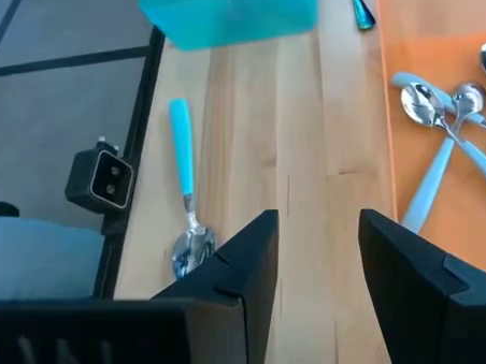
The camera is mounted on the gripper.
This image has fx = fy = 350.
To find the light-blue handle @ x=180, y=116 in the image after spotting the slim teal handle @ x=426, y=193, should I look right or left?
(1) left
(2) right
1
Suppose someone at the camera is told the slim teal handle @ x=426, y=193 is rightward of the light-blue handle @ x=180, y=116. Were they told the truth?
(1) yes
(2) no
1
